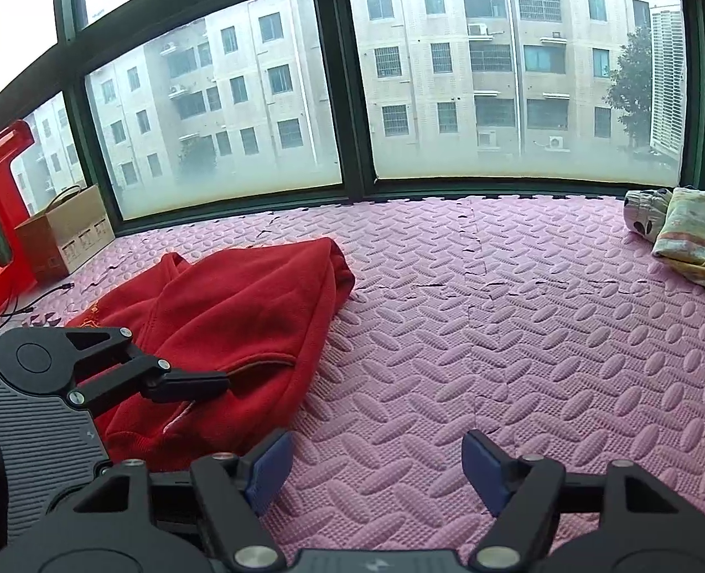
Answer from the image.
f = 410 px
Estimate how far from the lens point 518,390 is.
24.9 cm
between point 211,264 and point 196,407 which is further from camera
point 211,264
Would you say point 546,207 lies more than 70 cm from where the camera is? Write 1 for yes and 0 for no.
0
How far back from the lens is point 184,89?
68.5 cm
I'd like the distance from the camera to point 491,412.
23.7 cm
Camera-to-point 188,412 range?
20.9 cm
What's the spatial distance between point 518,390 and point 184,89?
76.5 cm
